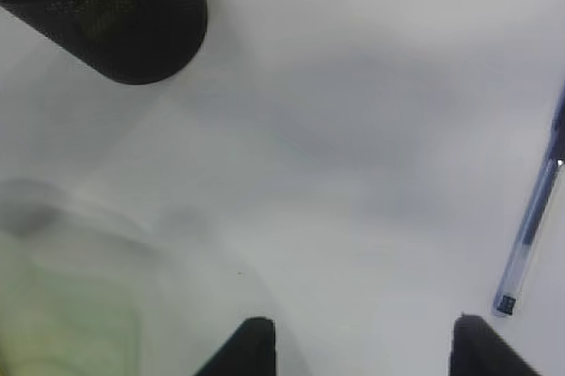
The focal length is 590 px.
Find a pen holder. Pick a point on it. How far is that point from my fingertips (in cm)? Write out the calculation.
Where the fingertips would meet: at (362, 360), depth ≈ 12.0 cm
Pen holder: at (126, 8), depth ≈ 28.7 cm
Forward = object depth - fingertip depth = 28.7 - 12.0 = 16.7 cm
Right of the fingertips ≈ -11.1 cm
Down from the fingertips ≈ -12.7 cm
Total distance = √(forward² + right² + down²) = √(16.7² + (-11.1)² + (-12.7)²) = 23.7 cm
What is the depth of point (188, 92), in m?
0.343
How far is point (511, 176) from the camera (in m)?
0.313
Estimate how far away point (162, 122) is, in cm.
34.3
